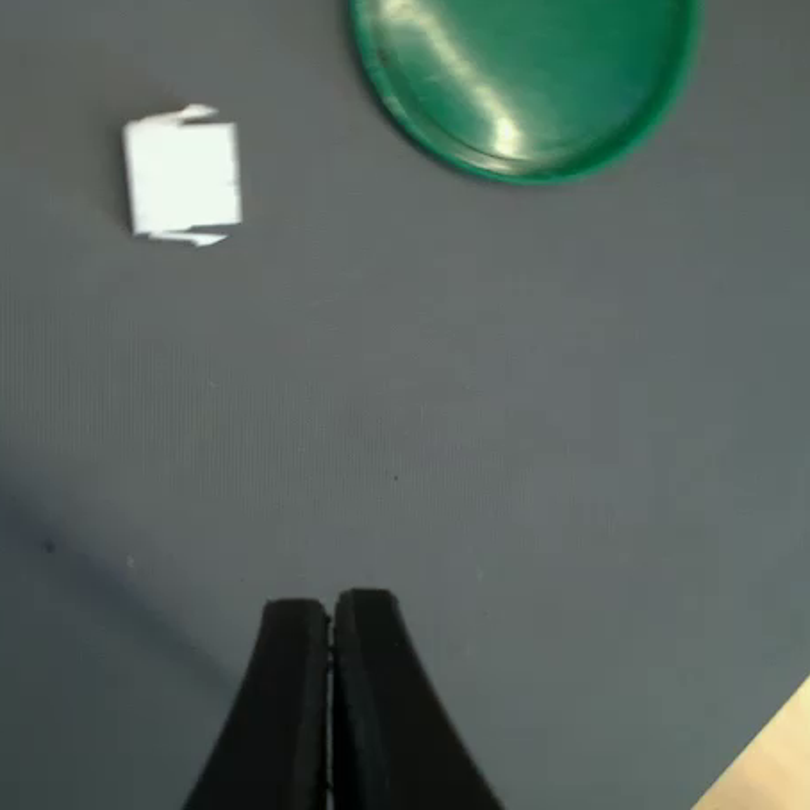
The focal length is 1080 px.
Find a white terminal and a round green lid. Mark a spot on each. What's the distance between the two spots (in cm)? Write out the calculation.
White terminal: at (181, 181), depth ≈ 24.4 cm
Round green lid: at (525, 54), depth ≈ 26.7 cm
Offset across the image ≈ 9.0 cm
Depth offset = 26.7 - 24.4 = 2.3 cm
Total distance = √(offset across the image² + depth offset²) = √(9.0² + 2.3²) = 9.3 cm
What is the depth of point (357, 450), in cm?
27.2
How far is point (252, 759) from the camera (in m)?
0.080
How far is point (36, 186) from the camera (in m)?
0.249
